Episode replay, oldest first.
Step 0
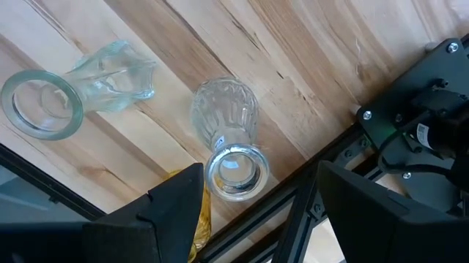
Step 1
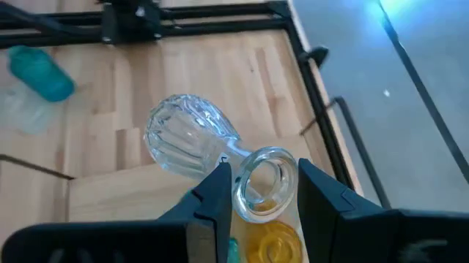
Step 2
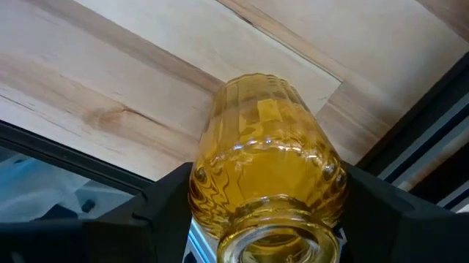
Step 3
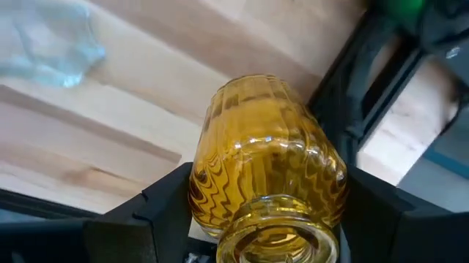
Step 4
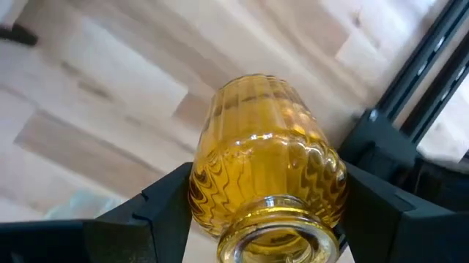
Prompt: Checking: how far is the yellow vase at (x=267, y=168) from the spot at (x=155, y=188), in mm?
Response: 37

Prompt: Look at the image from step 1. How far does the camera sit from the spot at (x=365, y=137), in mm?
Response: 1468

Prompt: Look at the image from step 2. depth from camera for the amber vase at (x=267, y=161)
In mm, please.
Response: 74

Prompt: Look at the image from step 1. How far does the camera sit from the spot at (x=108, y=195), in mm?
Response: 369

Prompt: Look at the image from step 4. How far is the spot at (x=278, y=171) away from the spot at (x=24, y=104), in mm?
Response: 251

